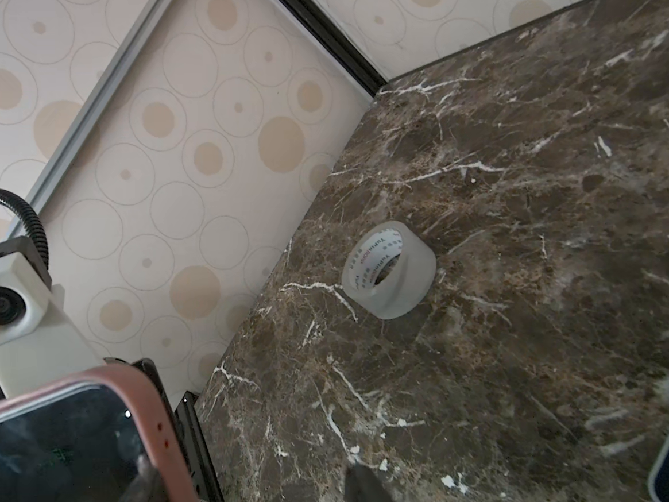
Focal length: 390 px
What's the camera depth reading for pixel (296, 240) (inches)?
Answer:
29.5
Compare the depth of pixel (550, 46) and pixel (479, 23); which is closer to the camera?
Answer:
pixel (550, 46)
in the picture how much farther away pixel (78, 15) is than pixel (557, 377)
Give it in inches.
Answer:
10.8
Pixel (657, 292) and pixel (665, 30): which is further from the camera?
Answer:
pixel (665, 30)
What's the 3D distance pixel (296, 240) to pixel (479, 23) (inches)?
Answer:
16.7
Distance between pixel (78, 15) and pixel (550, 46) please
Give it in inches.
Answer:
27.1
